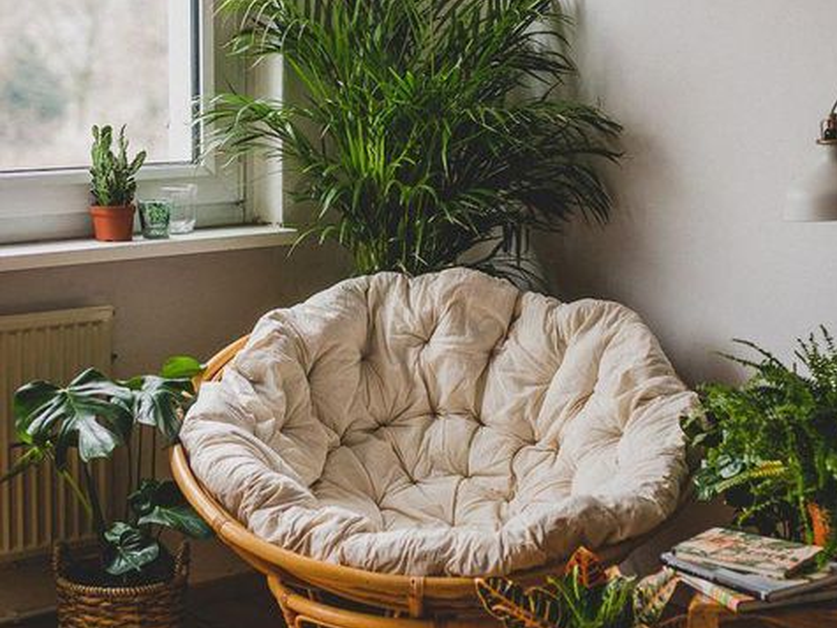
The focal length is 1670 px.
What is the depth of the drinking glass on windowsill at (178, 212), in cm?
414.1
